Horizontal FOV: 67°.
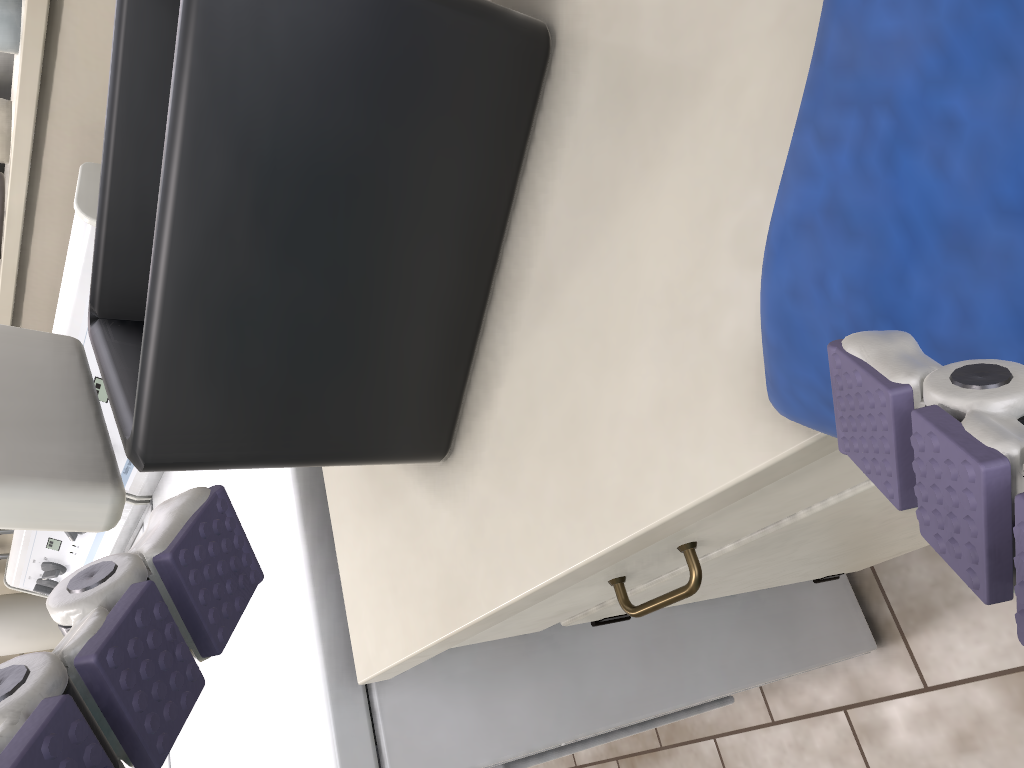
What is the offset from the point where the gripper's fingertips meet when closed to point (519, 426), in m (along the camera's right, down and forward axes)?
(0.002, 0.013, 0.383)

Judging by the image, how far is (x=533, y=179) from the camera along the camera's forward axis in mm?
528

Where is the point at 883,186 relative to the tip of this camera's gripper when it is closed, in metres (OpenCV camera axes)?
(0.127, -0.085, 0.125)

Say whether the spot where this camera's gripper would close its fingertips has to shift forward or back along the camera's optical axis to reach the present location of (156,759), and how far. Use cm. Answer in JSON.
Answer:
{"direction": "back", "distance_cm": 3.4}

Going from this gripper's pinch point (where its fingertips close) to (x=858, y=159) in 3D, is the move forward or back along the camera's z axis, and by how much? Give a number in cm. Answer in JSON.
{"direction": "forward", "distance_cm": 13.3}

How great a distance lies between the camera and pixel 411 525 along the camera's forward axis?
654 mm

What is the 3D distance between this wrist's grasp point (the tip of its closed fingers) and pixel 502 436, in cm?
40.0

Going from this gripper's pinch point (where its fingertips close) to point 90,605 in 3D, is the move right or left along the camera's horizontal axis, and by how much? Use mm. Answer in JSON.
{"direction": "left", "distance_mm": 68}

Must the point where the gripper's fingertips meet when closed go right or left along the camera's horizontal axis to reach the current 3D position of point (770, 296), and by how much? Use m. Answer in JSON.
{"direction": "right", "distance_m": 0.102}

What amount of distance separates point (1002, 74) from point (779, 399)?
0.467ft

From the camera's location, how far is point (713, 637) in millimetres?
1048

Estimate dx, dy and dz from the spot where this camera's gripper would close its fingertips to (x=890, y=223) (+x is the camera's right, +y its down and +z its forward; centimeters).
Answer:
(12.9, -7.2, 12.2)

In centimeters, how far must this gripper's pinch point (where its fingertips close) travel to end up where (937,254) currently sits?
18.5

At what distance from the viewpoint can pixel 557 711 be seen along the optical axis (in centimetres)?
87.1

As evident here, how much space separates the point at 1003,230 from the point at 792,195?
0.081 metres

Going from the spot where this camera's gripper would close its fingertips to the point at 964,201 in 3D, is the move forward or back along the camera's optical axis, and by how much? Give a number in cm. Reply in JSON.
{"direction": "forward", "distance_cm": 10.3}

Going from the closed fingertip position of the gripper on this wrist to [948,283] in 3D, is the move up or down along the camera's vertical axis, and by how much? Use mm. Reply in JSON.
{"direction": "up", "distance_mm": 48}

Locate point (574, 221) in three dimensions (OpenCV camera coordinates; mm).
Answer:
(39, -102, 491)

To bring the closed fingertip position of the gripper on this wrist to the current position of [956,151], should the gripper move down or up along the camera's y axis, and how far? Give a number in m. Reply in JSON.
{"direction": "up", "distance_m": 0.092}

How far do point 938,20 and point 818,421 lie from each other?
5.91 inches
